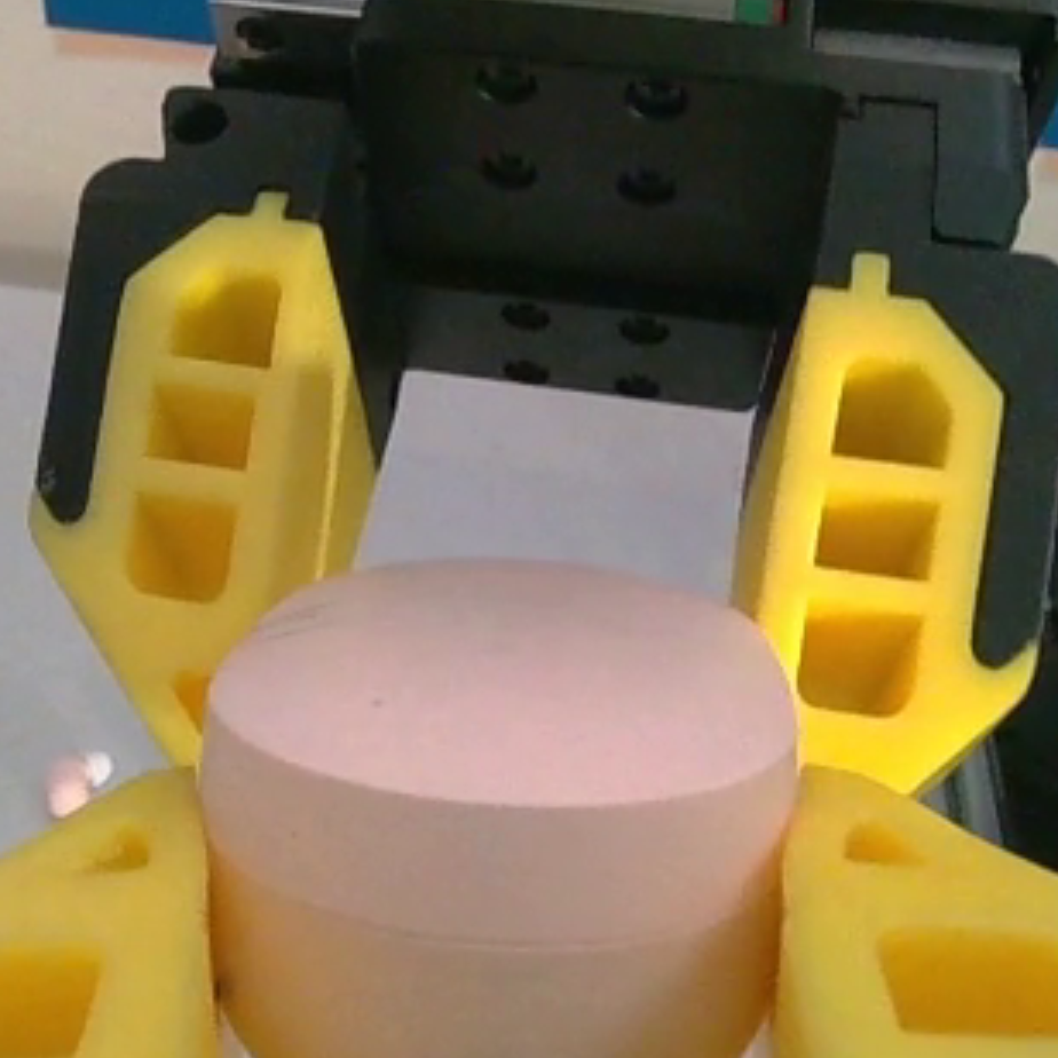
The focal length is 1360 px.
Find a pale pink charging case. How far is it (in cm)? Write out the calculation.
Pixel: (496, 784)
Edge pixels: (211, 863), (774, 863)
Span in the image = 774 - 211 = 563 px
Actual span: about 3.2 cm
Distance from the camera = focal length * actual span / span in the image = 1360 * 3.2 / 563 = 7.7 cm
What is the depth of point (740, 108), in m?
0.14
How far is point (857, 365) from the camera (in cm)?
12.8
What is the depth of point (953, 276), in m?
0.13
